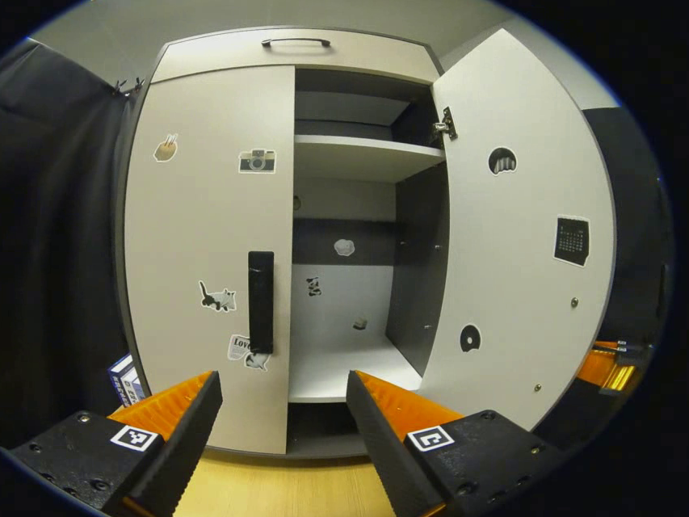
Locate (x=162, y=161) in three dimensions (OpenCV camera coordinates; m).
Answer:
(-0.246, -0.162, 0.273)

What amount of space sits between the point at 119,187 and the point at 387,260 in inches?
23.79

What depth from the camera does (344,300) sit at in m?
0.653

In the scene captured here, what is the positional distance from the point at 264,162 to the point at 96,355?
2.817 ft

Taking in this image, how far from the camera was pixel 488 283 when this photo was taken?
0.294 metres

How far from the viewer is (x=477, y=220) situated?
12.48 inches

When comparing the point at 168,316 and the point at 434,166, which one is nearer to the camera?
the point at 168,316

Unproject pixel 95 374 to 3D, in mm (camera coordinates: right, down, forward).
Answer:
(-762, 438, 448)

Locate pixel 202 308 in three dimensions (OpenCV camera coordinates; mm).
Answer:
(-191, 80, 307)

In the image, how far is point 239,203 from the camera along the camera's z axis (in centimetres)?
30.0

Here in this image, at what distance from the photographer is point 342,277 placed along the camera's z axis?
0.644 m

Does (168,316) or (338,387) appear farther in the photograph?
(338,387)

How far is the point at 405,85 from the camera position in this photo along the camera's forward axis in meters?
0.365

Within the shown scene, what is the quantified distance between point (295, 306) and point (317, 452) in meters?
0.413

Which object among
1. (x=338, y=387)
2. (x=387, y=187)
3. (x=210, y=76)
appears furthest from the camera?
(x=387, y=187)

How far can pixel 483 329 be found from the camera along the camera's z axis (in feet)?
0.958

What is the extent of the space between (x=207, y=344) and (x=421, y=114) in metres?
0.592

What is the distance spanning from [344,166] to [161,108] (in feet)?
1.175

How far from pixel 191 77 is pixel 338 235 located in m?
0.504

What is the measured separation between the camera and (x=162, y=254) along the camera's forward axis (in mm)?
288

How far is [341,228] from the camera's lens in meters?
0.626

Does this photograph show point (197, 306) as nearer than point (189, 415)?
No

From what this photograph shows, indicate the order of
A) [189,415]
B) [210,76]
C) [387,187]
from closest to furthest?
[189,415] < [210,76] < [387,187]
